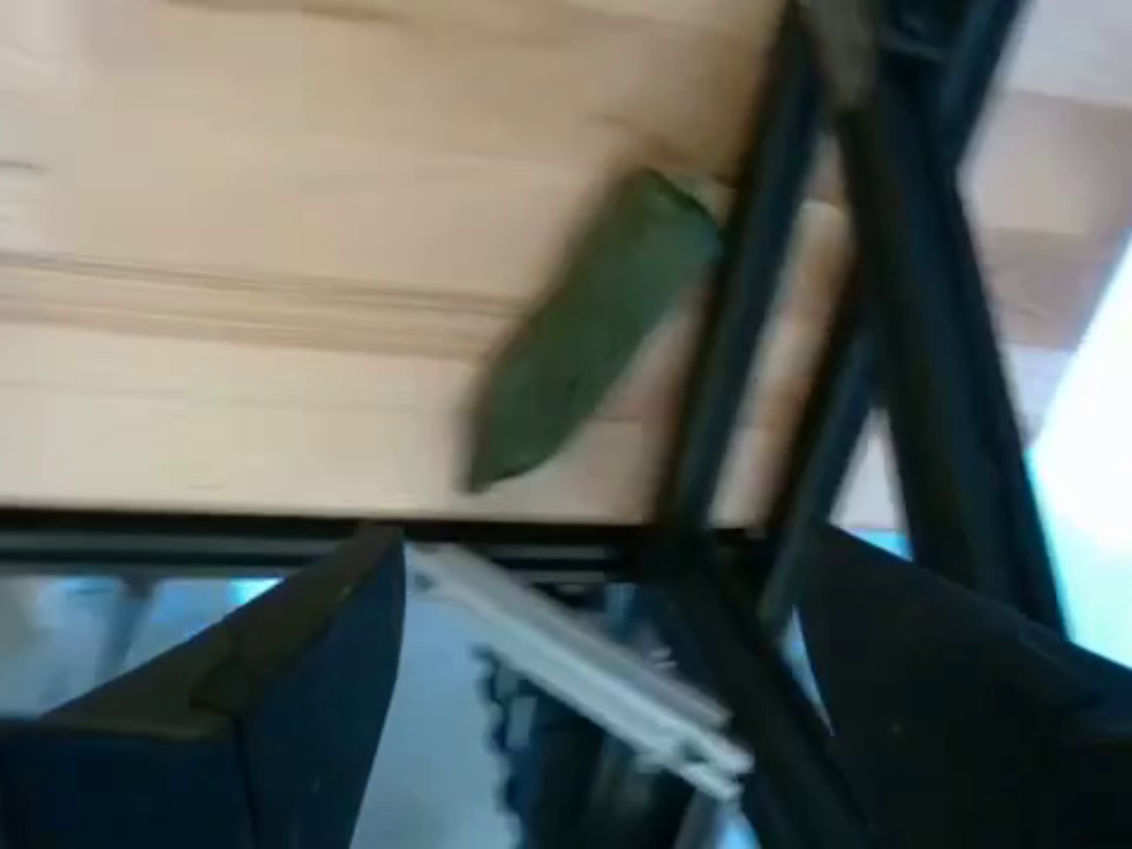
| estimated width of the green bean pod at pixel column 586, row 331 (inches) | 1.5 |
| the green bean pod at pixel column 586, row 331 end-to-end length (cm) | 13.2 |
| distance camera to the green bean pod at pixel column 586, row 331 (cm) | 24.7 |
